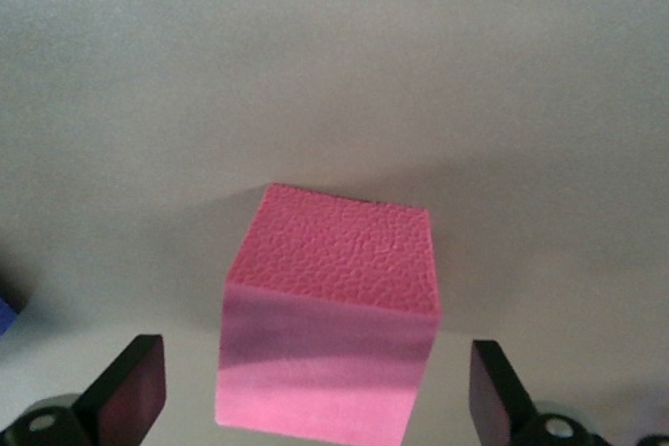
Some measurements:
(1) What's the left/right, up/down, in/out move that gets the jaws onto the pink block at 331,320?
Solution: Right by 0.5 cm, up by 2.2 cm, back by 1.7 cm.
